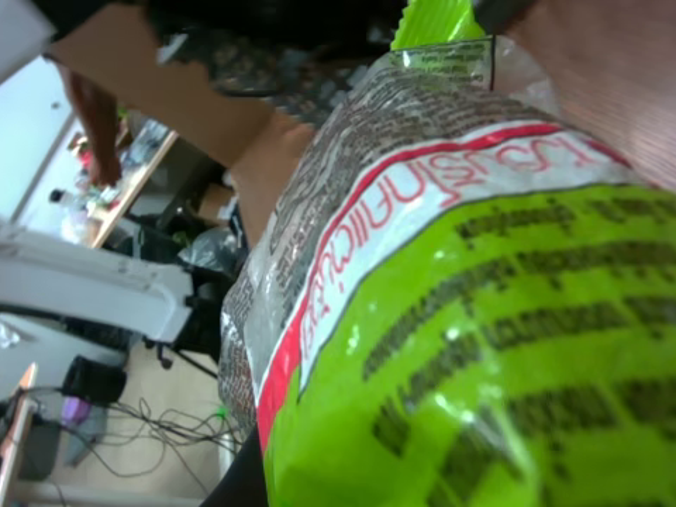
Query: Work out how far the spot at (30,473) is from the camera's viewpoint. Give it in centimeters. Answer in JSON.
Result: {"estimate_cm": 204.2}
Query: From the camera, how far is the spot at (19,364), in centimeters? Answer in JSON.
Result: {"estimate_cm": 286.2}
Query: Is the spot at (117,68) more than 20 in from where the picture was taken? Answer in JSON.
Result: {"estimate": true}
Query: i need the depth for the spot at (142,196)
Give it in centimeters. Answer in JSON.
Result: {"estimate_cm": 211.1}
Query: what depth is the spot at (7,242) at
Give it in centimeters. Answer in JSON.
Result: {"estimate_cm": 35.1}
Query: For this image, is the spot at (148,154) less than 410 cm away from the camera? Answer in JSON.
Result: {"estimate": true}
